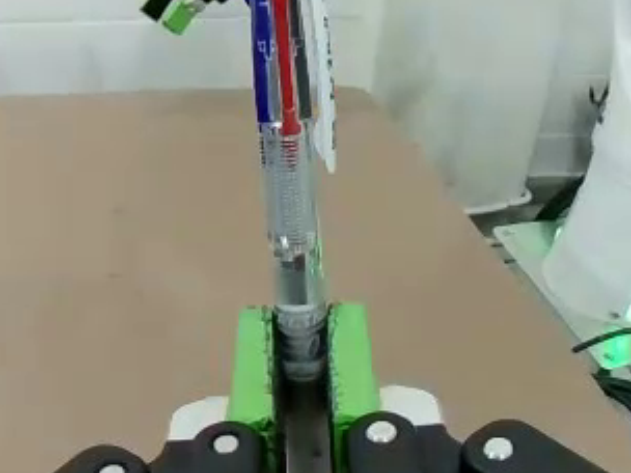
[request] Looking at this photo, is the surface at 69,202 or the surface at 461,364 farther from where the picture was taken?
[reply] The surface at 69,202.
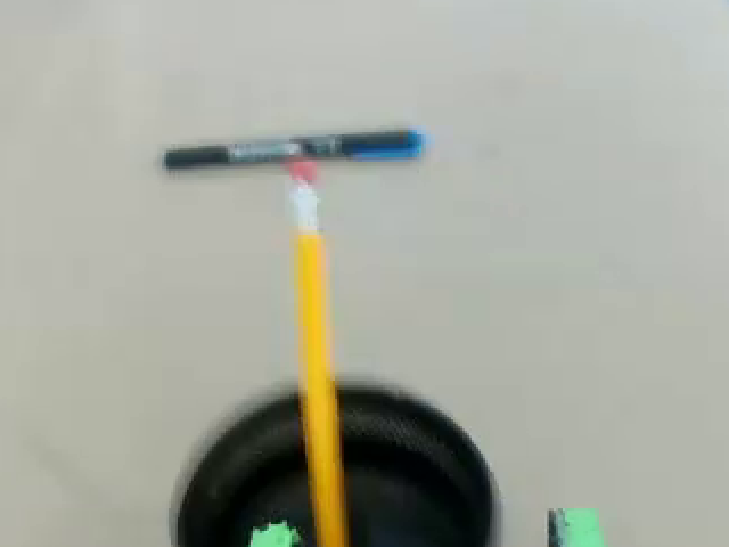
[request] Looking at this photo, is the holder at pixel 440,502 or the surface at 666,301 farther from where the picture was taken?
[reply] The surface at 666,301.
